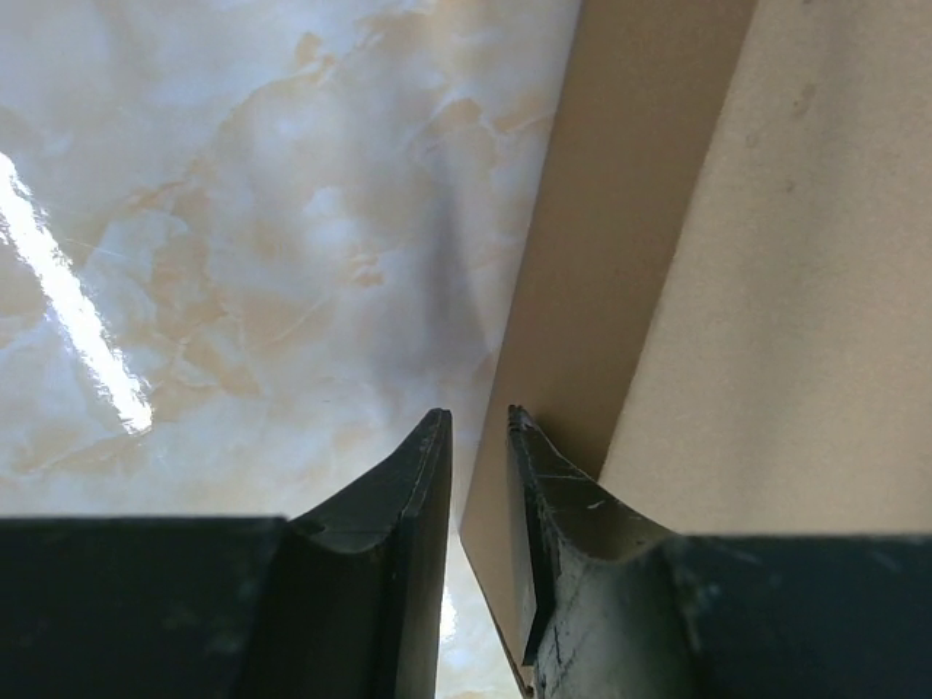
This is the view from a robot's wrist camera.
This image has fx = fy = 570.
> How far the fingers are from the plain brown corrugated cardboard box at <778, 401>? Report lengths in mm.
73
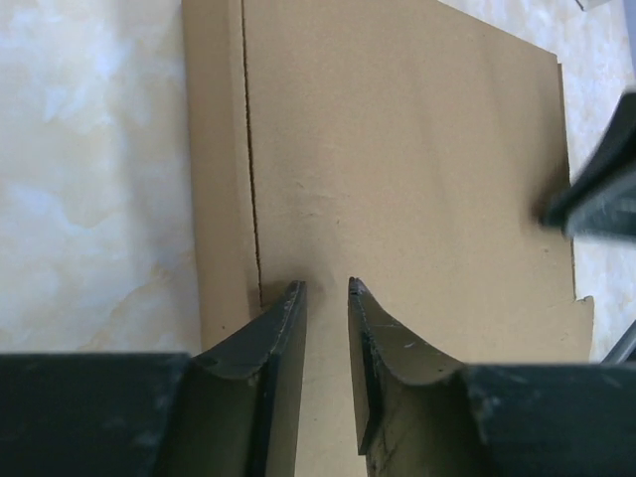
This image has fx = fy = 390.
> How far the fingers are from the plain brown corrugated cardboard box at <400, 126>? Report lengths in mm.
93
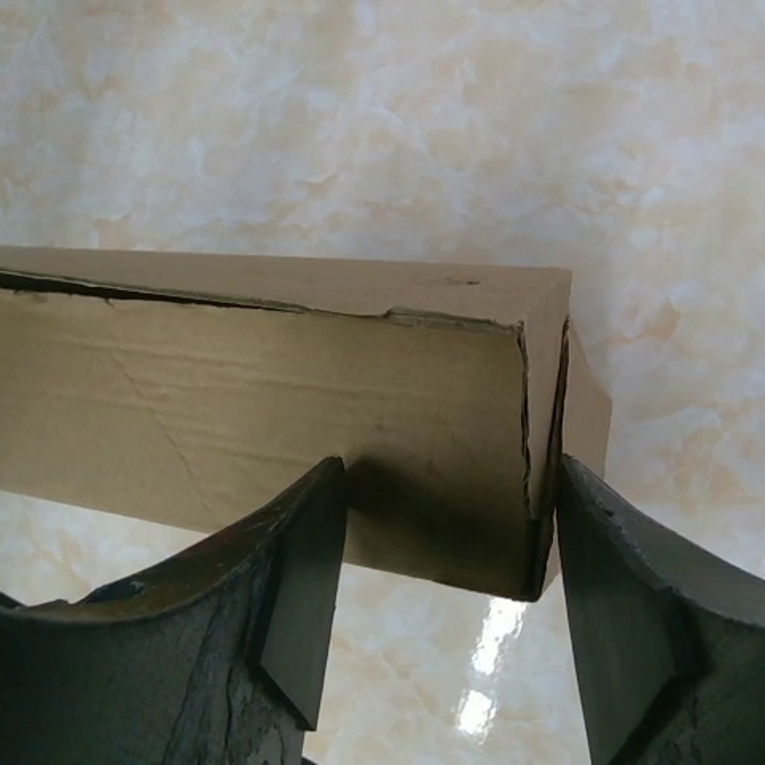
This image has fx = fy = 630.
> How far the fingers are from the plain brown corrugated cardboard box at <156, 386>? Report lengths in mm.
82
